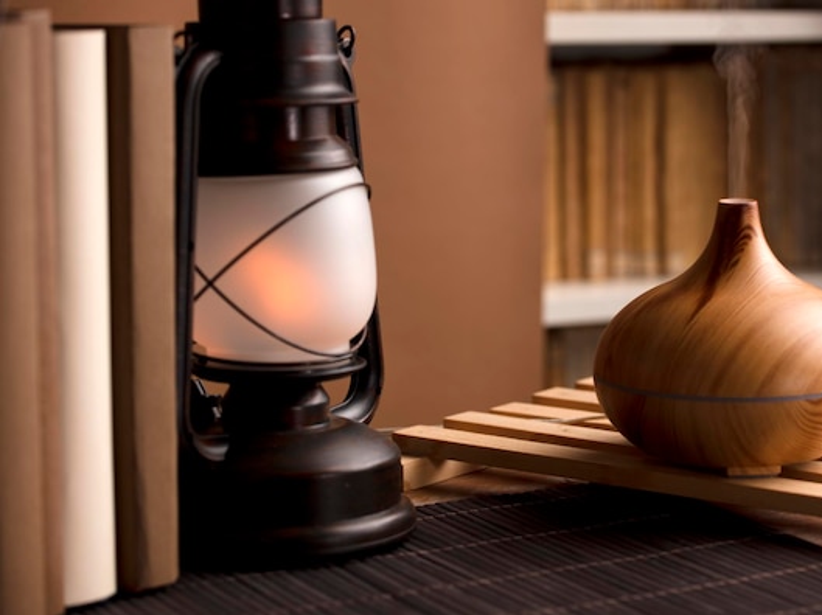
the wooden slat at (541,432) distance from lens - 52.2 inches
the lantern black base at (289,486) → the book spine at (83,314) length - 5.5 inches
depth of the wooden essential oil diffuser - 46.7 inches
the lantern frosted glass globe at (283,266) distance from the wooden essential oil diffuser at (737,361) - 8.7 inches
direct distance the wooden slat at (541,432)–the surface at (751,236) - 6.8 inches
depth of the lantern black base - 45.6 inches
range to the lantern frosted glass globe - 45.7 inches
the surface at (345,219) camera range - 46.2 inches
